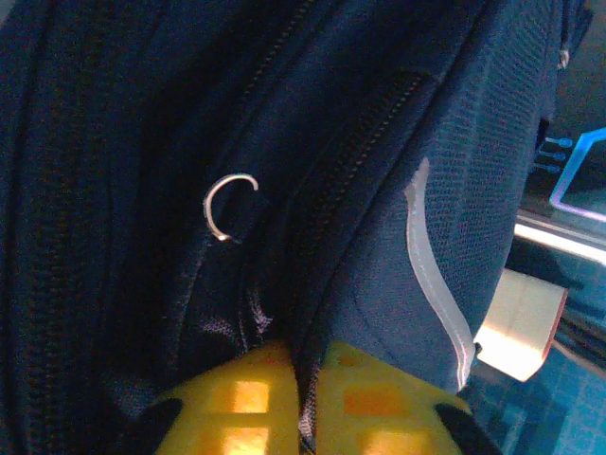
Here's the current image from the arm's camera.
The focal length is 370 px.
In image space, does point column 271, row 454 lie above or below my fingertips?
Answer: Below.
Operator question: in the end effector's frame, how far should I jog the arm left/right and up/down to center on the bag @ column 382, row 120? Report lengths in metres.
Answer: 0.015 m to the right, 0.057 m up.
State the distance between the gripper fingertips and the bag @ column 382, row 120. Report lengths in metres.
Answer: 0.061 m.
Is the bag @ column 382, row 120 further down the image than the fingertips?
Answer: No.
